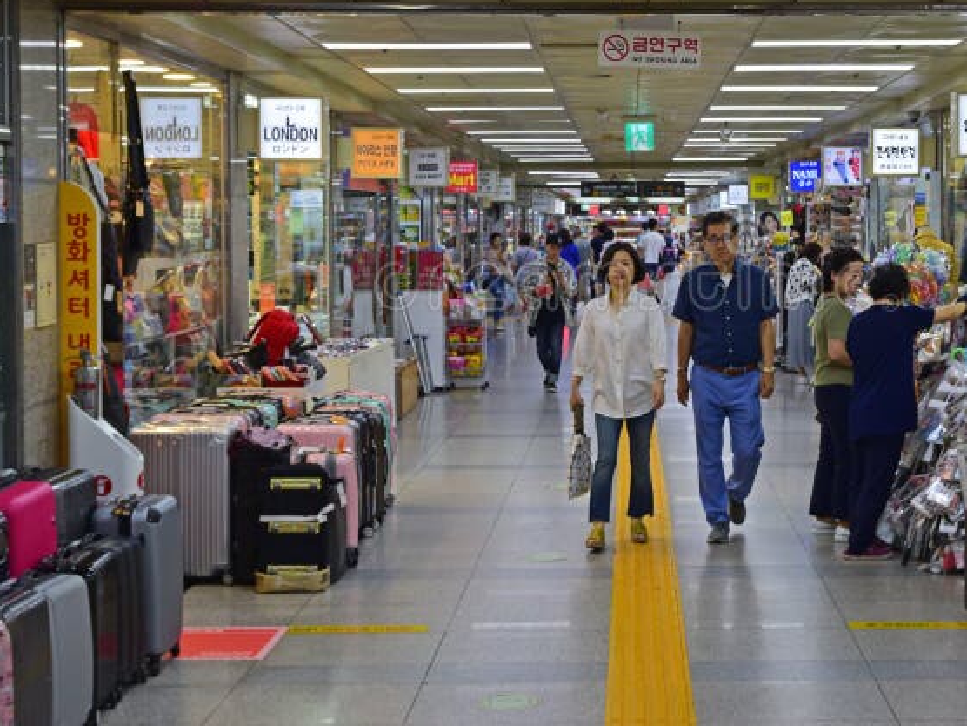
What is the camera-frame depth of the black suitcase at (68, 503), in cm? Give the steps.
Edges: (44, 472), (69, 545)
Real span across the view ≈ 29.2 cm
Span in pixels = sqrt((69 - 44)^2 + (545 - 472)^2) = 77 px
Focal length ≈ 1390 px
Depth = focal length * real span / span in pixels = 1390 * 29.2 / 77 = 527.1 cm
